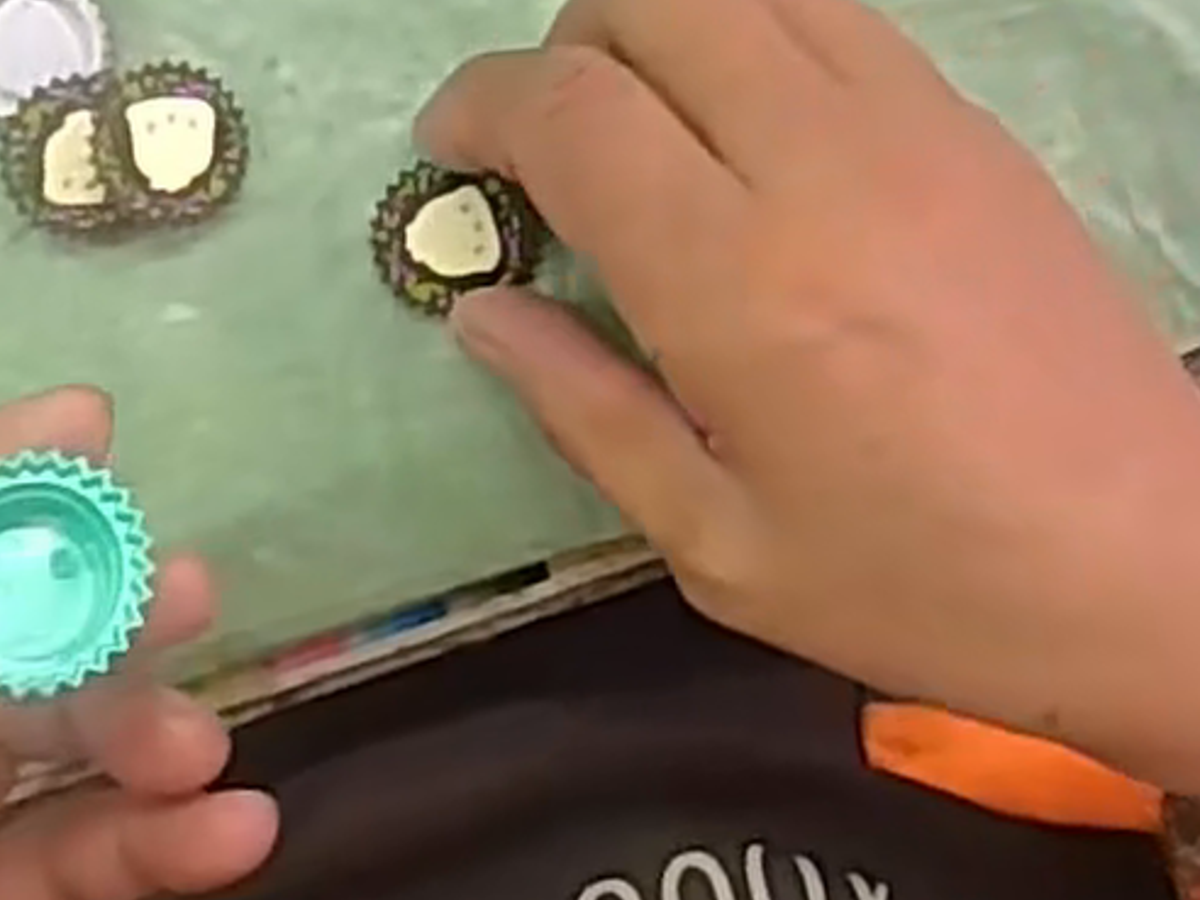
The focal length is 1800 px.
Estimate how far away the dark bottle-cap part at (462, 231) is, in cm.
32.1
